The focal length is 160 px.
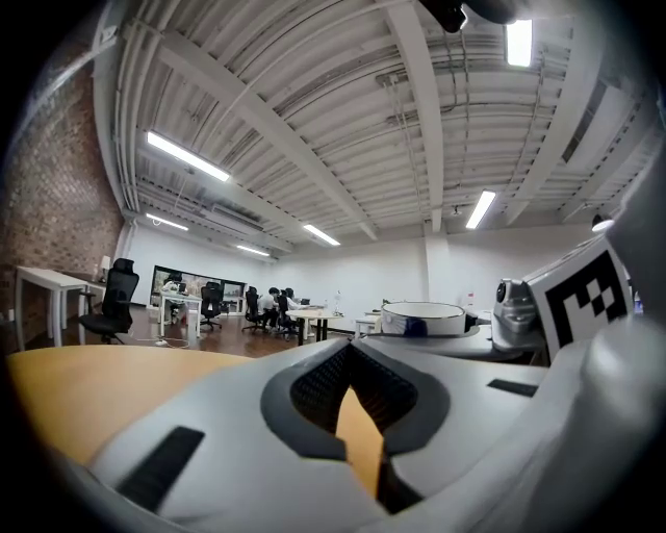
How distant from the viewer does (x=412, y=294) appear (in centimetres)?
341.1

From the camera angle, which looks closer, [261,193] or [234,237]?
[261,193]

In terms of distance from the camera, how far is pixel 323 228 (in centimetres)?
407.0

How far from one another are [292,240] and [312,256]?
0.92m

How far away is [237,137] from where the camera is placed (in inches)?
56.91

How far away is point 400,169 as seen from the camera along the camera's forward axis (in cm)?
200.8

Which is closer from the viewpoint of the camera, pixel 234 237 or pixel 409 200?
pixel 409 200

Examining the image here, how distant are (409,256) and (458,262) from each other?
1144 mm

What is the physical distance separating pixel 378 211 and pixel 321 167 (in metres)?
1.68

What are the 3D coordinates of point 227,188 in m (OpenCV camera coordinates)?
(-1.934, -1.270, 2.176)

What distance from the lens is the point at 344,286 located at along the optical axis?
4029mm

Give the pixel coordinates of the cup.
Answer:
(425, 319)

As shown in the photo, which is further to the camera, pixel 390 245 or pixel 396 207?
pixel 390 245

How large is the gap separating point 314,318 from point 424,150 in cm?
259.7

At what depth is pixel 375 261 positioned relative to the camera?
12.719 feet

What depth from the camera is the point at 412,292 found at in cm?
341.9

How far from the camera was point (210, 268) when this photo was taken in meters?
3.71

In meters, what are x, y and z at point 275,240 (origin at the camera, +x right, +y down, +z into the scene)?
(-1.984, -0.682, 4.485)
